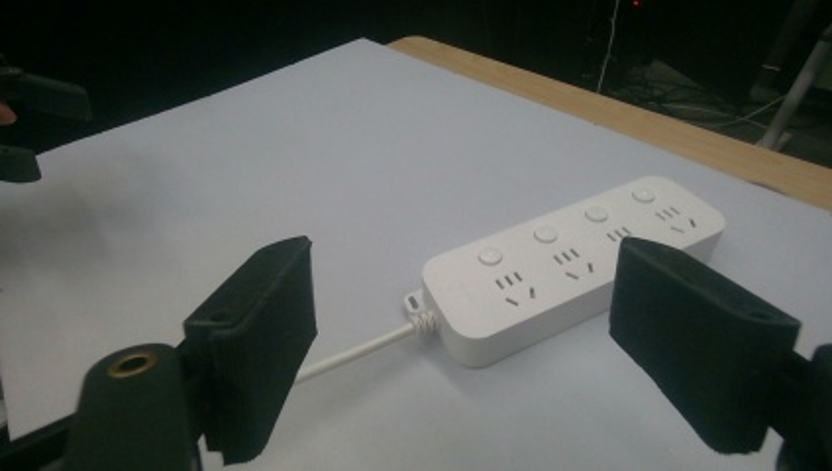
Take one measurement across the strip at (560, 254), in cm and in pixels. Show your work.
Actual size ≈ 6.9 cm
Edge pixels: (542, 216), (589, 316)
Size in the image = √((589 - 542)² + (316 - 216)²) = 110 px
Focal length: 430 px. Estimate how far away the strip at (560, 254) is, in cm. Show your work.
Distance = focal length · actual size / size in the image = 430 · 6.9 / 110 = 27.0 cm
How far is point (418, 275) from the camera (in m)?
0.299
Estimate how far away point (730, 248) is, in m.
0.300
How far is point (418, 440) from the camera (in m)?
0.220
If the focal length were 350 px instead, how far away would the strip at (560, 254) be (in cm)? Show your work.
Distance = focal length · actual size / size in the image = 350 · 6.9 / 110 = 22.0 cm
